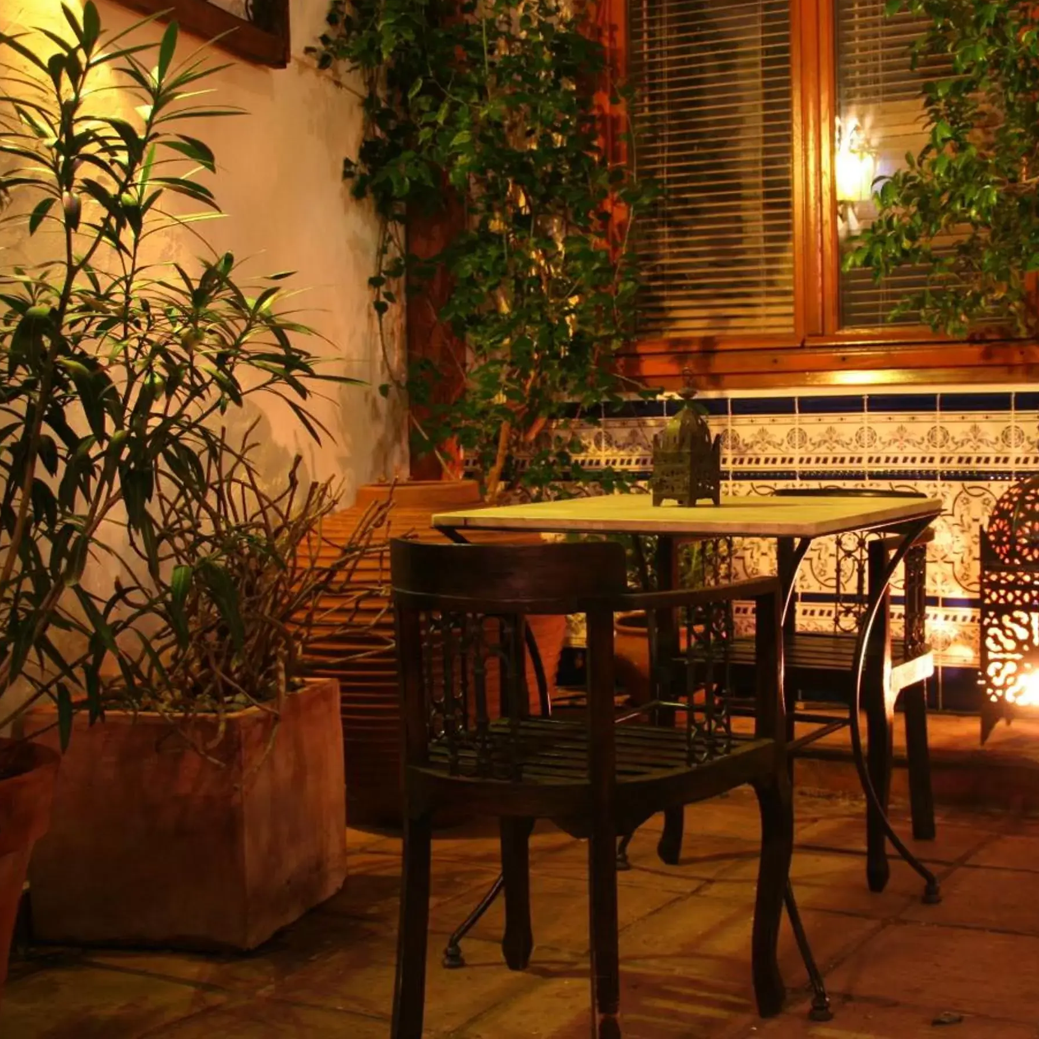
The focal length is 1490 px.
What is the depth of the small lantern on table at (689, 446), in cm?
337.5
